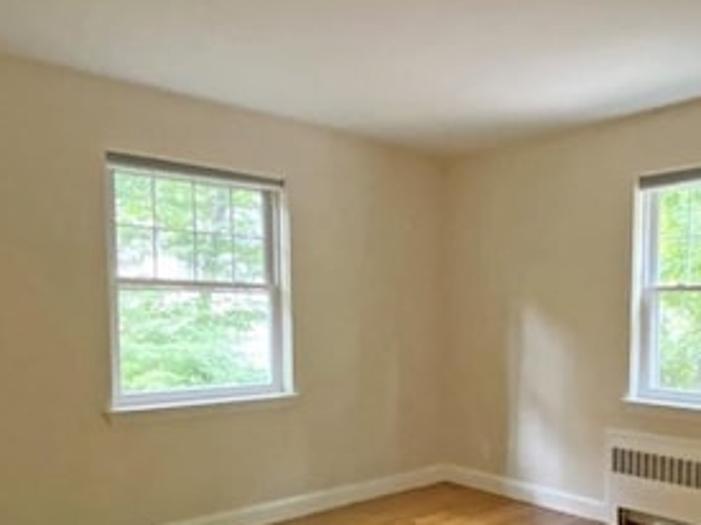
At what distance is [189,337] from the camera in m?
4.25

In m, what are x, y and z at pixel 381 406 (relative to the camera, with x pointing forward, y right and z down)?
(4.88, 0.23, 1.00)

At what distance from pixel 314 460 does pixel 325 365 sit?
60 centimetres

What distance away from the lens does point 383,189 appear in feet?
16.3

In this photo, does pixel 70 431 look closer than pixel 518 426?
Yes

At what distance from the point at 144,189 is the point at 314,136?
1066 mm

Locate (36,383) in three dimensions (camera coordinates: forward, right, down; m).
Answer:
(3.75, -1.42, 0.60)

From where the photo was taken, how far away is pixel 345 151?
4.81 meters

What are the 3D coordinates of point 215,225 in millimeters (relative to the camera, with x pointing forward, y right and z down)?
(4382, -710, -181)

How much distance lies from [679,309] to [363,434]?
7.36 ft

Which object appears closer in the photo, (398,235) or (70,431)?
(70,431)

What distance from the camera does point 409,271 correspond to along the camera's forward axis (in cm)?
507

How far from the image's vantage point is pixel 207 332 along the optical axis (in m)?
4.31

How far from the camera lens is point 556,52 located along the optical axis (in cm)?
307

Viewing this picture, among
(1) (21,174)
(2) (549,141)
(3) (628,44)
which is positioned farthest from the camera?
(2) (549,141)

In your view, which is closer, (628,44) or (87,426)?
(628,44)

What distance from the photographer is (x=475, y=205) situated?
16.4 ft

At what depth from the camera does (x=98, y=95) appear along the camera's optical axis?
13.1ft

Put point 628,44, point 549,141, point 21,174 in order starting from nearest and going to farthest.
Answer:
point 628,44
point 21,174
point 549,141

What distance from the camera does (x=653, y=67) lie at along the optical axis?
10.4 feet

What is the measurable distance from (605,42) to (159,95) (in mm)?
2338

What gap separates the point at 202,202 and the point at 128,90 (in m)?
0.66

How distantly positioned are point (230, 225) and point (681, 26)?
8.88ft
